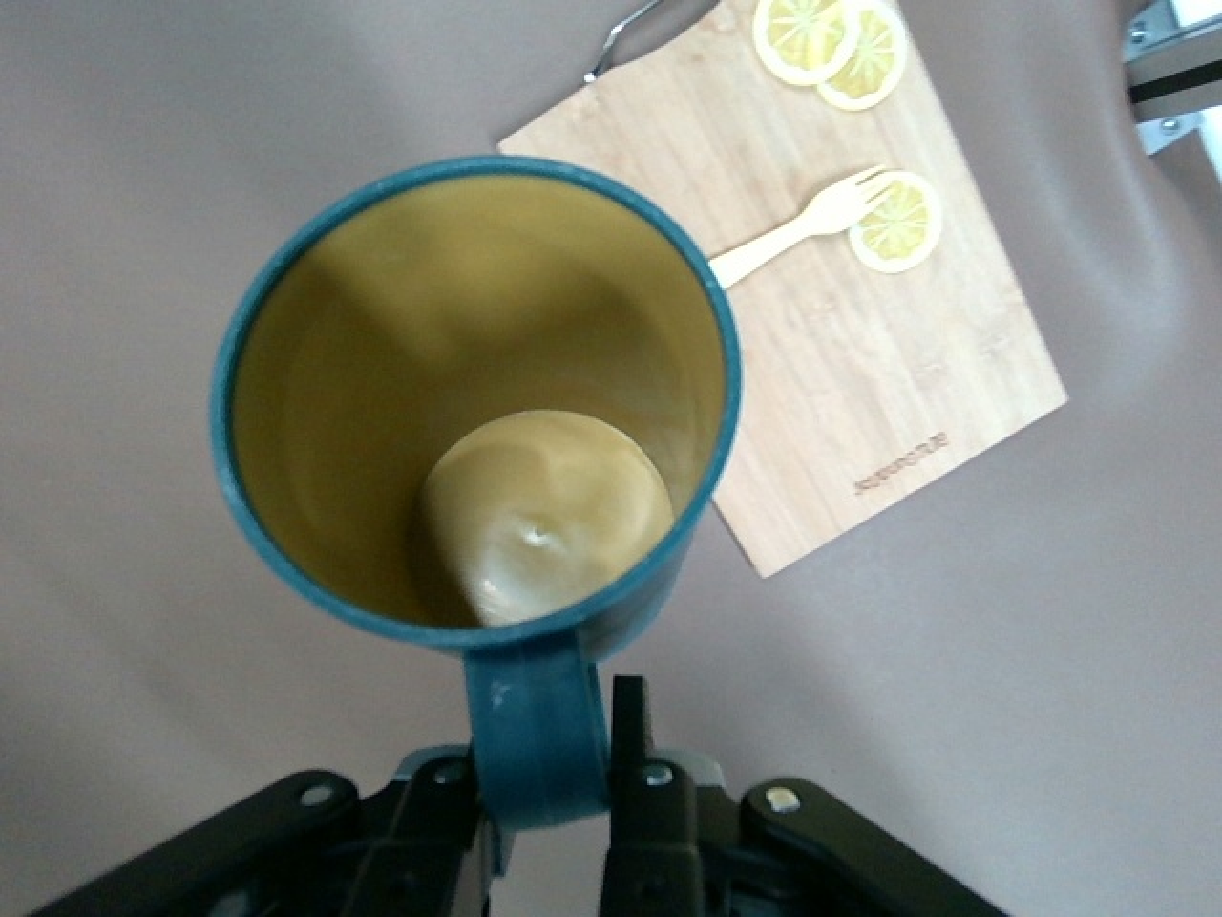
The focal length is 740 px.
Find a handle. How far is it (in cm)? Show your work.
Position in the image: (531, 692)
Endpoints: (471, 744), (605, 720)
Span in the image = √((605 − 471)² + (744 − 720)²) = 136 px
Actual span ≈ 2.0 cm
Depth = focal length × actual span / span in the image = 740 × 2.0 / 136 = 10.9 cm
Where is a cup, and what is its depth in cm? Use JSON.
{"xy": [468, 295], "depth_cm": 15.0}
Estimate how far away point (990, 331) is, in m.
0.48
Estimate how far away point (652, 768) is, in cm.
12.1
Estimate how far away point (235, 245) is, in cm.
45.0
